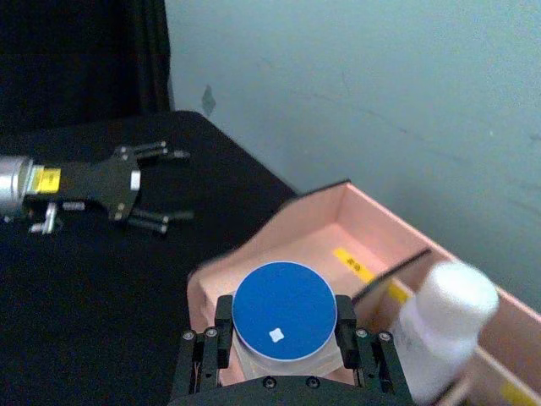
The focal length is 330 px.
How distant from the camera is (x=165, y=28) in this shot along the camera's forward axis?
0.850 m

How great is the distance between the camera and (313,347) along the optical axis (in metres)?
0.142

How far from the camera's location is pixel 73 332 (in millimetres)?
341

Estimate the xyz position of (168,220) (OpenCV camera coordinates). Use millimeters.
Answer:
(-96, 17, 324)

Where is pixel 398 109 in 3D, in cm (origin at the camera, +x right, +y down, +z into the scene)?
(15.2, -10.9, 38.4)

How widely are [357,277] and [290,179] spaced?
0.307 metres

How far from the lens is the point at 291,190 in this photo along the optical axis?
59.5 centimetres

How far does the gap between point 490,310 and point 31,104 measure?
93.9 cm

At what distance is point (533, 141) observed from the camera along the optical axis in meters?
0.286

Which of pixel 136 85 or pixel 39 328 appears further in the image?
pixel 136 85

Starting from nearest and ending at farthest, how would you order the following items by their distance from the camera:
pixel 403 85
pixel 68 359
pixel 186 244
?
1. pixel 68 359
2. pixel 403 85
3. pixel 186 244

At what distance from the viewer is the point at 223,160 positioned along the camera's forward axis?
0.660 m

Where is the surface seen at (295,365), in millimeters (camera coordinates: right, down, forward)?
(12, 69, 141)

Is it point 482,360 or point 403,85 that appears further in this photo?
point 403,85

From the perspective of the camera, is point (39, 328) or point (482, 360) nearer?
point (482, 360)

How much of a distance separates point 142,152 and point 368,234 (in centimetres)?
25.7

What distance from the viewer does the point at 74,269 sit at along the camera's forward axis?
40.7cm

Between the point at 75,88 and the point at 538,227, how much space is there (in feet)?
3.046

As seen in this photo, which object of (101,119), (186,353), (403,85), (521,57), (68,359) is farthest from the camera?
(101,119)

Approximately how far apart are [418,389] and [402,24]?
0.343 meters

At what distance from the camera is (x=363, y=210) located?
1.133 feet

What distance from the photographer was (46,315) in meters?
0.354

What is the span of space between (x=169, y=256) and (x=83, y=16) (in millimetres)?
650
